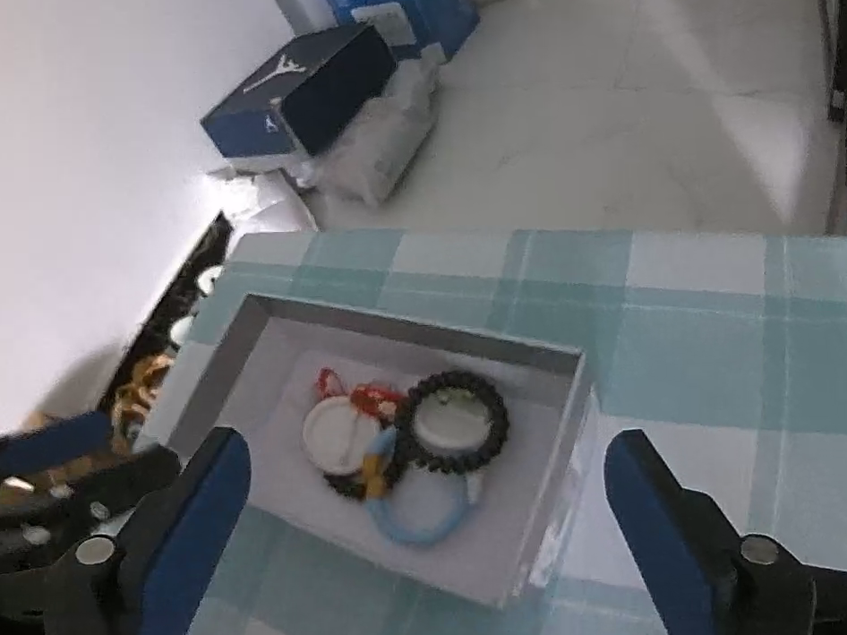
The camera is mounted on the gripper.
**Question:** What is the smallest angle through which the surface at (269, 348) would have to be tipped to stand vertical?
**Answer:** approx. 2°

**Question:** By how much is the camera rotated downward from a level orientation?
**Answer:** approx. 50°

